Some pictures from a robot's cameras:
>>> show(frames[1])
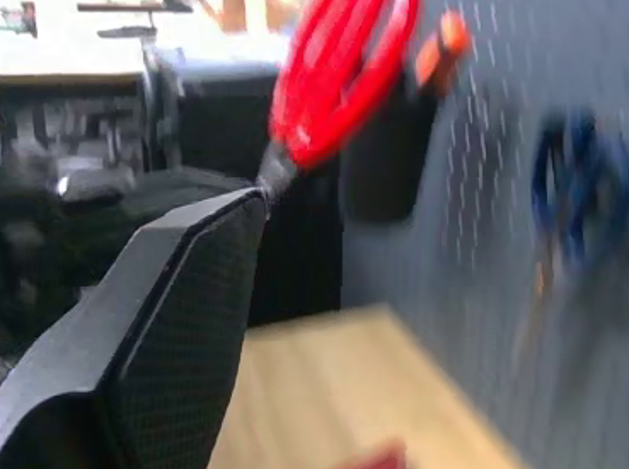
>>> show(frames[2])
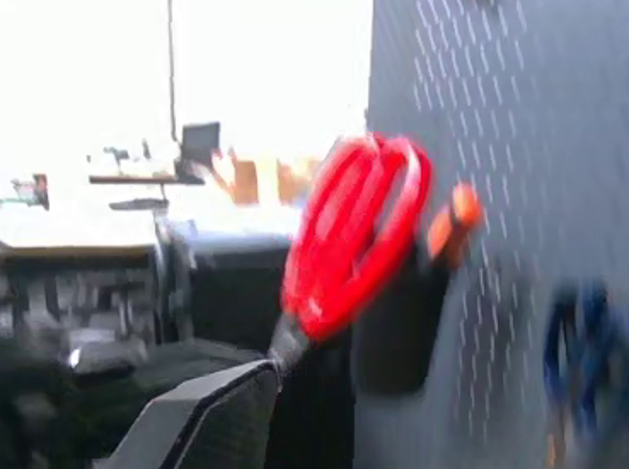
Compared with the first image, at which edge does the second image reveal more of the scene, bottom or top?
Top
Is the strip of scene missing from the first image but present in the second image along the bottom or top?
Top
